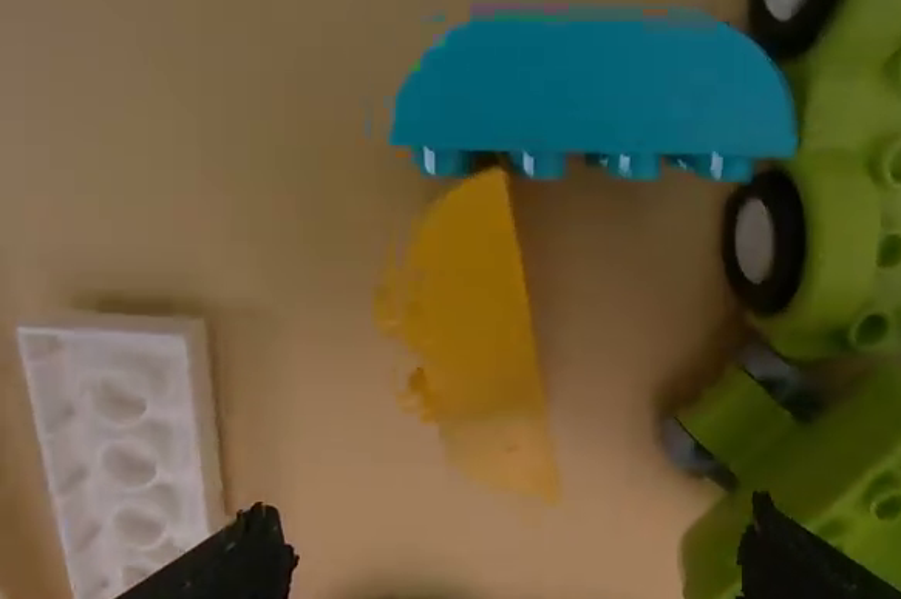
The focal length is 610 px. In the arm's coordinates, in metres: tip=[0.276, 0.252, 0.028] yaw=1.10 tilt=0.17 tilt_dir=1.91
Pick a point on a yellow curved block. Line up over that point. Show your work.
Yellow curved block: at (487, 335)
Where the gripper would land: (494, 450)
Gap right in the image ≈ -0.001 m
Gap up in the image ≈ 0.025 m
Image right, in the arm's axes = (cos(yaw), sin(yaw)) = (cos(1.10), sin(1.10)) = (0.454, 0.891)
Image up, in the arm's axes = (-sin(yaw), cos(yaw)) = (-0.891, 0.454)
Move = gap right × image right + gap up × image up = -0.001 × (0.454, 0.891) + 0.025 × (-0.891, 0.454) = (-0.023, 0.010) m
New position = tip + move = (0.276, 0.252) + (-0.023, 0.010) = (0.253, 0.262) m
Distance to move = √((-0.023)² + 0.010²) = 0.025 m
Lined up before moving (within 0.02 m)? 0.025 ≥ 0.02, so no
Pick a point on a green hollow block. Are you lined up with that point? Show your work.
Green hollow block: at (850, 511)
Where the gripper would land: (494, 450)
Gap right in the image ≈ 0.064 m
Gap up in the image ≈ -0.005 m
Image right, in the arm's axes = (cos(yaw), sin(yaw)) = (cos(1.10), sin(1.10)) = (0.454, 0.891)
Image up, in the arm's axes = (-sin(yaw), cos(yaw)) = (-0.891, 0.454)
Move = gap right × image right + gap up × image up = 0.064 × (0.454, 0.891) + (-0.005) × (-0.891, 0.454) = (0.034, 0.055) m
New position = tip + move = (0.276, 0.252) + (0.034, 0.055) = (0.310, 0.307) m
Distance to move = √(0.034² + 0.055²) = 0.065 m
Lined up (within 0.02 m)? 0.065 ≥ 0.02, so no
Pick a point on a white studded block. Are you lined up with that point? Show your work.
White studded block: at (125, 448)
Where the gripper would land: (494, 450)
Gap right in the image ≈ -0.083 m
Gap up in the image ≈ -0.007 m
Image right, in the arm's axes = (cos(yaw), sin(yaw)) = (cos(1.10), sin(1.10)) = (0.454, 0.891)
Image up, in the arm's axes = (-sin(yaw), cos(yaw)) = (-0.891, 0.454)
Move = gap right × image right + gap up × image up = -0.083 × (0.454, 0.891) + (-0.007) × (-0.891, 0.454) = (-0.031, -0.077) m
New position = tip + move = (0.276, 0.252) + (-0.031, -0.077) = (0.245, 0.175) m
Distance to move = √((-0.031)² + (-0.077)²) = 0.083 m
Lined up (within 0.02 m)? 0.083 ≥ 0.02, so no
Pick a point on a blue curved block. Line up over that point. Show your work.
Blue curved block: at (595, 94)
Where the gripper would land: (494, 450)
Gap right in the image ≈ 0.017 m
Gap up in the image ≈ 0.067 m
Image right, in the arm's axes = (cos(yaw), sin(yaw)) = (cos(1.10), sin(1.10)) = (0.454, 0.891)
Image up, in the arm's axes = (-sin(yaw), cos(yaw)) = (-0.891, 0.454)
Move = gap right × image right + gap up × image up = 0.017 × (0.454, 0.891) + 0.067 × (-0.891, 0.454) = (-0.052, 0.046) m
New position = tip + move = (0.276, 0.252) + (-0.052, 0.046) = (0.224, 0.298) m
Distance to move = √((-0.052)² + 0.046²) = 0.069 m
Lined up before moving (within 0.02 m)? 0.069 ≥ 0.02, so no
